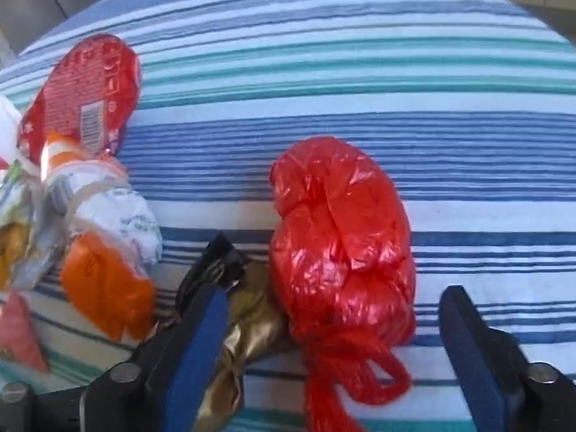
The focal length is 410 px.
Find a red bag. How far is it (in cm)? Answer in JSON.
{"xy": [343, 253], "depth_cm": 11.1}
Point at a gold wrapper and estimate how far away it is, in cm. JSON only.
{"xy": [241, 345], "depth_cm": 11.6}
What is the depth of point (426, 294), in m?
0.14
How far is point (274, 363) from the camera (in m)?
0.13
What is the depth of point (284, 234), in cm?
11.6
